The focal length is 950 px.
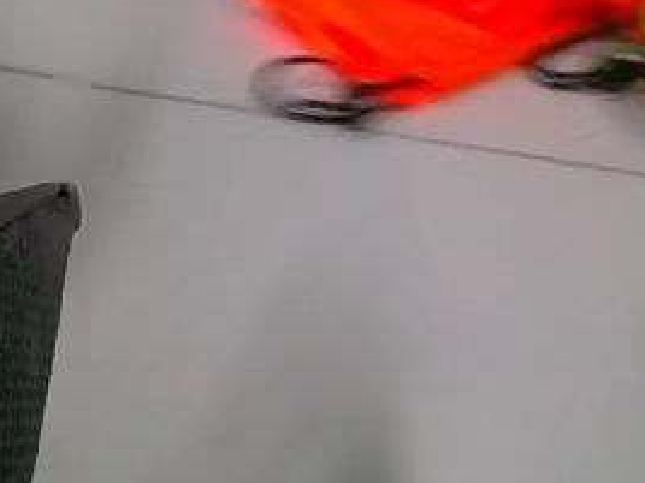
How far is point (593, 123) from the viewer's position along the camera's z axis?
291 mm

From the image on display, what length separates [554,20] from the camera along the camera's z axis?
13.29 inches

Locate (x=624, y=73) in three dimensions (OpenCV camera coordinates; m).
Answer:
(0.101, -0.057, 0.315)

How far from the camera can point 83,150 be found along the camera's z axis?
26.2 cm

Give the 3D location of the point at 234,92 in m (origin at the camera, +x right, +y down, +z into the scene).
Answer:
(-0.028, -0.047, 0.296)

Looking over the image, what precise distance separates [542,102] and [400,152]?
6.1cm

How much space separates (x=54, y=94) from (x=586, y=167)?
0.527 feet

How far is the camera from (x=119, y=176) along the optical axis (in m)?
0.25

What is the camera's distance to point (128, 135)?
0.27 meters

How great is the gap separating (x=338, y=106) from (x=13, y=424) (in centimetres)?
21.8

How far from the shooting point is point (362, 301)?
0.696 feet

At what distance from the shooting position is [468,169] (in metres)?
0.26

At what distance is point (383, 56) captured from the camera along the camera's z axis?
0.993ft

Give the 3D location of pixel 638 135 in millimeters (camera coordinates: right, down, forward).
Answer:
(96, -32, 286)

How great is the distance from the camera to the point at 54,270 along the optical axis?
0.09 m
